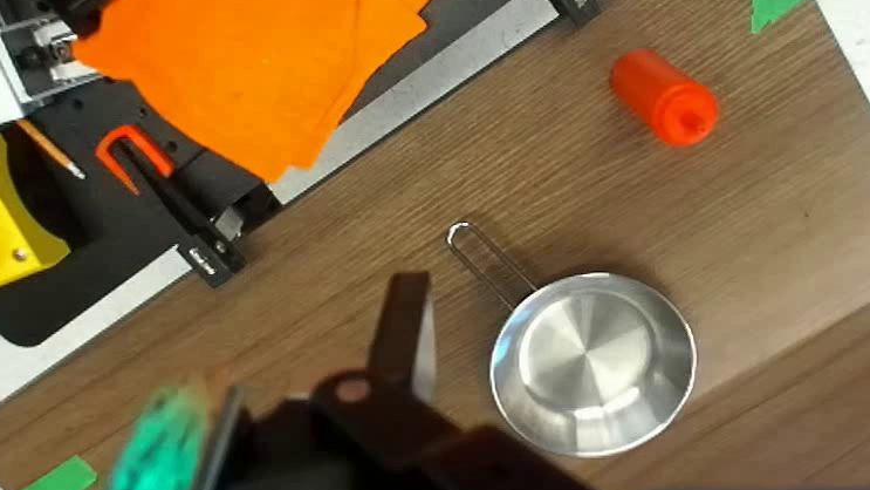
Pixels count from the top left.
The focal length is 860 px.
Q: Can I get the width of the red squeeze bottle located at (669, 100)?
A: 1.2 inches
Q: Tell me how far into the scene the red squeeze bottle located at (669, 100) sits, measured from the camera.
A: 17.2 inches
